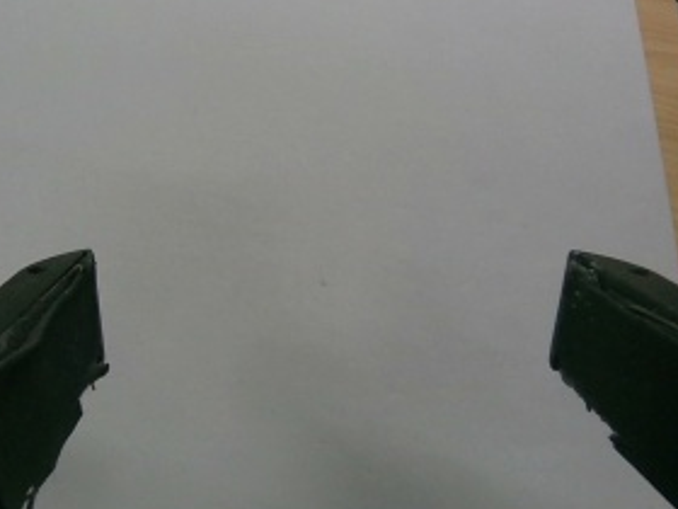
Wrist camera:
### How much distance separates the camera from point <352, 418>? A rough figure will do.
Close to 14 centimeters.

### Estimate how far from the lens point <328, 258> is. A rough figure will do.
About 17 centimeters.

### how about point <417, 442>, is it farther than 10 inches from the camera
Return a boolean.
false

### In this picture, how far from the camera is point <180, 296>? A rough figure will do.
Its depth is about 15 centimeters.

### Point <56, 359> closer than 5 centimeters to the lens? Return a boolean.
false

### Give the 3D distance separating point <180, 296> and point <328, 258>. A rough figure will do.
That's roughly 5 centimeters.

